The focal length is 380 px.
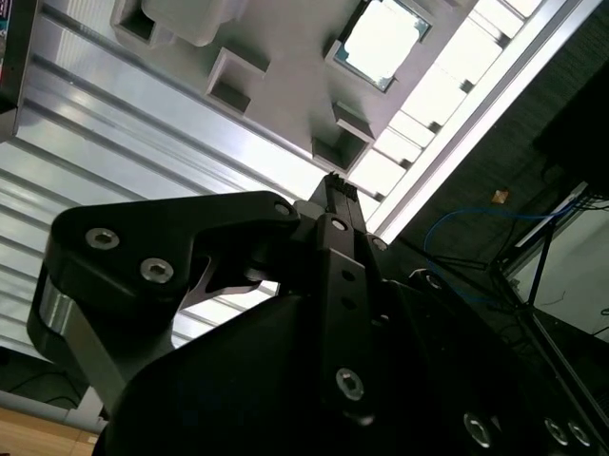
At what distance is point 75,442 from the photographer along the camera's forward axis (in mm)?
782

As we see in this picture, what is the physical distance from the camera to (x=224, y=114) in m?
0.31

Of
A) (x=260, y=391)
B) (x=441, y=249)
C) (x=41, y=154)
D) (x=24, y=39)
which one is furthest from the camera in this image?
(x=441, y=249)

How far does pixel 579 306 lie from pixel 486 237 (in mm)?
439

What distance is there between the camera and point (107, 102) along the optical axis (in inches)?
12.12

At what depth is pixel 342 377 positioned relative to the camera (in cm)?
6.8

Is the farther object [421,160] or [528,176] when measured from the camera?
[528,176]

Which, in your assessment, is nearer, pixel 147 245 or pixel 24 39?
pixel 147 245

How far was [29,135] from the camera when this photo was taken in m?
0.32

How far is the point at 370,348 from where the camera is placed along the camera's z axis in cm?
7.8

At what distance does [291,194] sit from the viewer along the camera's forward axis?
1.173 ft

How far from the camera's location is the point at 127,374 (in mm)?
68

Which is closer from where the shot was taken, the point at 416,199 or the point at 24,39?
the point at 24,39

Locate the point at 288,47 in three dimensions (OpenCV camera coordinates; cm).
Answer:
(-1.1, -13.4, 28.2)

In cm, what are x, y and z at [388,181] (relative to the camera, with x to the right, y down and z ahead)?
(7.9, -4.0, 35.0)

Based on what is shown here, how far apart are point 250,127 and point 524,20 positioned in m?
0.23

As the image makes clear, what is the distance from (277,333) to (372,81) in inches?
9.92

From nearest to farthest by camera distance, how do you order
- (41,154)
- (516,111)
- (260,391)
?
(260,391) → (41,154) → (516,111)

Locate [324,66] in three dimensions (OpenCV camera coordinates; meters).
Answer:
(0.016, -0.122, 0.290)

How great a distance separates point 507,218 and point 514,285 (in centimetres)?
23.6

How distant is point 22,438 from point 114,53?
86.3cm

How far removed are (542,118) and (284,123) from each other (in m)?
1.13

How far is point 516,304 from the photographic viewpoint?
3.740 ft
